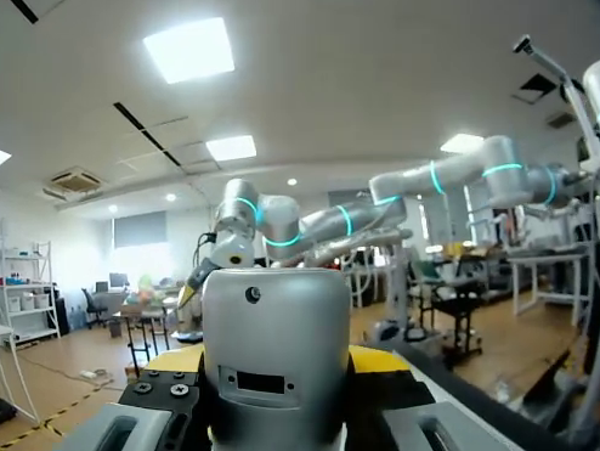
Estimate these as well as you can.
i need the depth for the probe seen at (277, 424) around 0.06 meters
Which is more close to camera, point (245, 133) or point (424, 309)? point (424, 309)
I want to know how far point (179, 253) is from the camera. around 4.59 meters
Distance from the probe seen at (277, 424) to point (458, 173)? around 0.71 meters
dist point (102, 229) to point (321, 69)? around 5.54 meters
